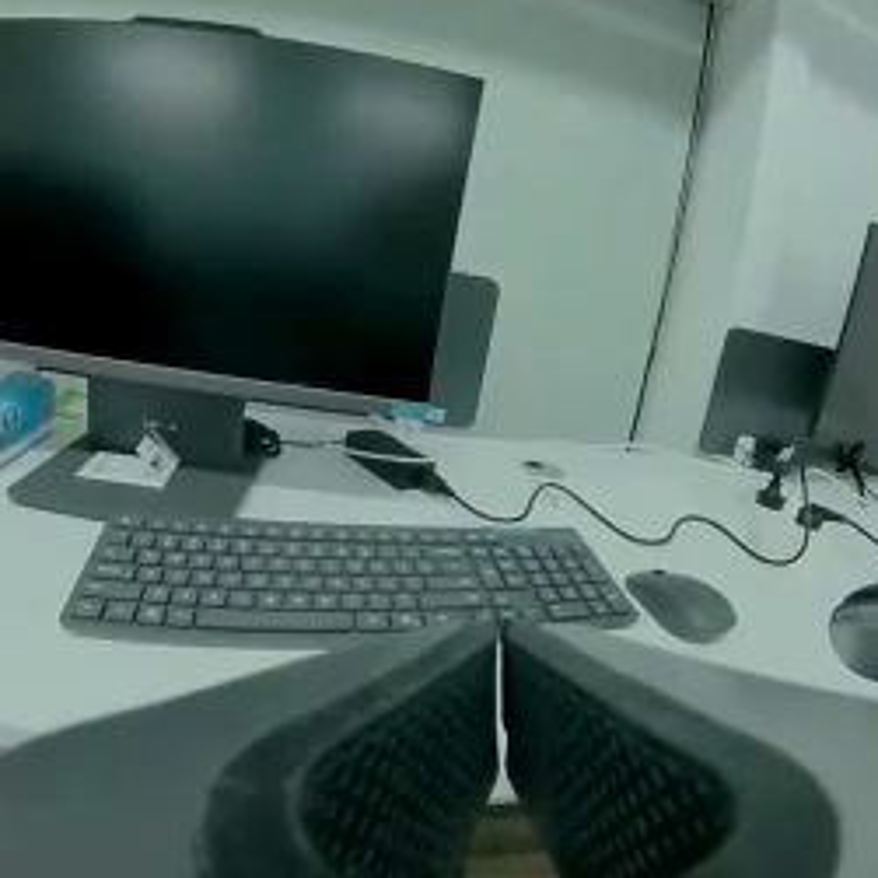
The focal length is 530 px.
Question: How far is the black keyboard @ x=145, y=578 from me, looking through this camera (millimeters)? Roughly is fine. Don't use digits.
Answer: three hundred thirteen millimetres

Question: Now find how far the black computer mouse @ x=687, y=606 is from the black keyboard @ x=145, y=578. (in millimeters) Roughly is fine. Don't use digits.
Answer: four hundred twenty-one millimetres

